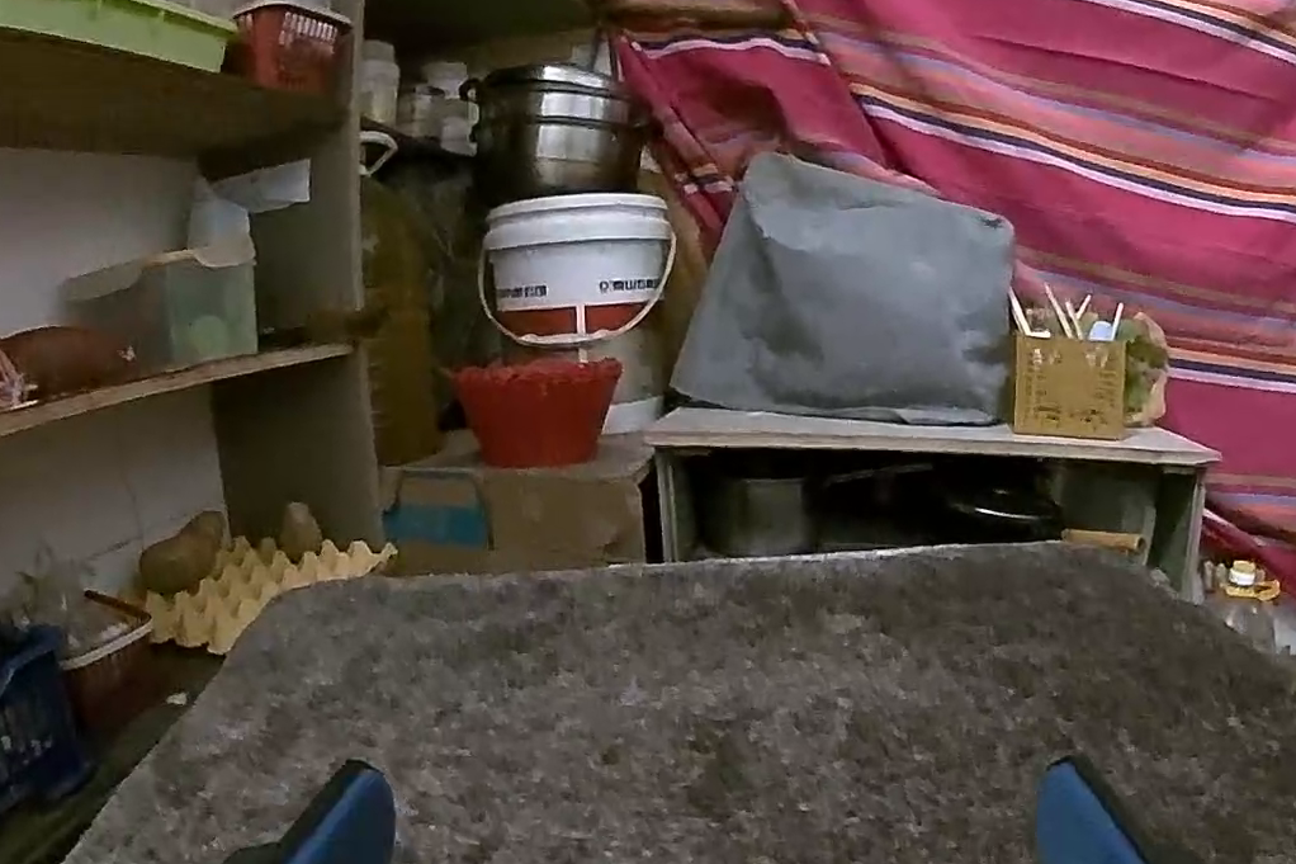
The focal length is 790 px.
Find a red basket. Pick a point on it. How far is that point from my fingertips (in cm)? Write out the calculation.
Where the fingertips would meet: at (708, 754), depth ≈ 13.1 cm
Red basket: at (530, 412), depth ≈ 95.8 cm
Ahead = object depth − fingertip depth = 95.8 − 13.1 = 82.7 cm
Right of the fingertips ≈ -22.4 cm
Down from the fingertips ≈ -20.6 cm
Straight-line distance = √(ahead² + right² + down²) = √(82.7² + (-22.4)² + (-20.6)²) = 88.1 cm
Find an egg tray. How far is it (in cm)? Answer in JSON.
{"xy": [206, 618], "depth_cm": 71.7}
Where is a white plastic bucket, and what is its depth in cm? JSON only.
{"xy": [580, 264], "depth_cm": 109.9}
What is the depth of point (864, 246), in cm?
99.1
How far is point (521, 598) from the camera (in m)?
0.581
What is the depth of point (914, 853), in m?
0.310
